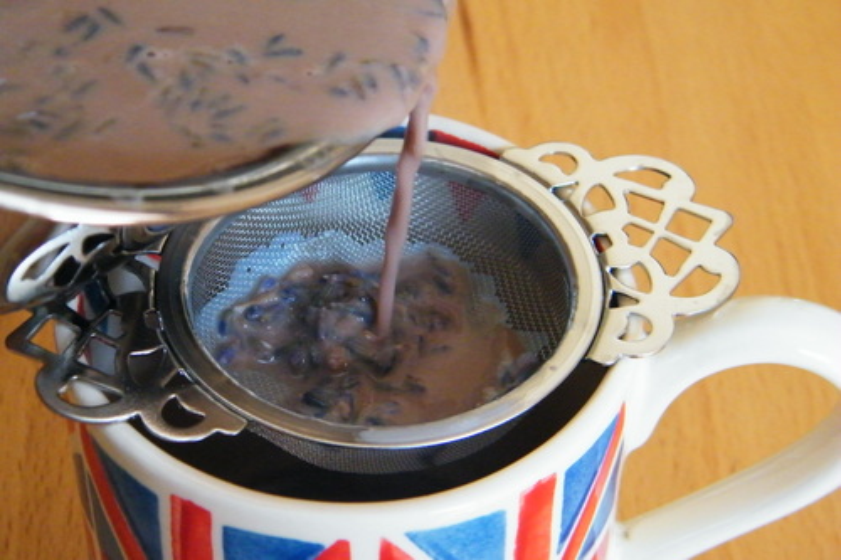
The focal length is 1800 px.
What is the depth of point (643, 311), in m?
0.268
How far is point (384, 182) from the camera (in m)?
0.317
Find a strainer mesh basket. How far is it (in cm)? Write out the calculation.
Location: (359, 241)
Opposite edges: (197, 254), (560, 251)
Apparent span = sqrt((560 - 197)**2 + (254 - 251)**2) = 363 px
Physical span ~ 6.4 cm
Distance = focal length * physical span / apparent span = 1800 * 6.4 / 363 = 31.7 cm
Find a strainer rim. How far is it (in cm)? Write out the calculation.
Location: (423, 431)
Opposite edges: (174, 357), (601, 286)
Apparent span = sqrt((601 - 174)**2 + (357 - 286)**2) = 433 px
Physical span ~ 6.5 cm
Distance = focal length * physical span / apparent span = 1800 * 6.5 / 433 = 27.0 cm
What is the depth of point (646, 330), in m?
0.269
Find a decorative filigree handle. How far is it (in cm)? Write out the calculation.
Location: (116, 364)
Opposite edges: (31, 310), (236, 433)
Apparent span = sqrt((236 - 31)**2 + (433 - 310)**2) = 239 px
Physical span ~ 3.4 cm
Distance = focal length * physical span / apparent span = 1800 * 3.4 / 239 = 25.6 cm
